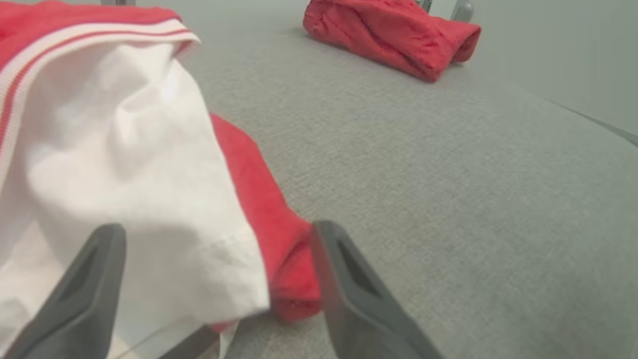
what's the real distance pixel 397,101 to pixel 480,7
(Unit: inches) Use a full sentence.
A straight line from pixel 397,101 to pixel 480,7 would be 42.6 in long.
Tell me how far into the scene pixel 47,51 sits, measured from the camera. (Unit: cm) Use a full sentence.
From the lens, pixel 47,51 is about 13.1 cm away.
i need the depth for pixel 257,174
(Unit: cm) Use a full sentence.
From where the picture was taken, pixel 257,174 is about 17.7 cm away.
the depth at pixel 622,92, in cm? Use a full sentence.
Seen from the camera, pixel 622,92 lies at a depth of 118.1 cm.
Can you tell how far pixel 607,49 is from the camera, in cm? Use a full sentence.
Relative to the camera, pixel 607,49 sits at a depth of 117.8 cm.
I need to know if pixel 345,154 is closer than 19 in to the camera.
Yes
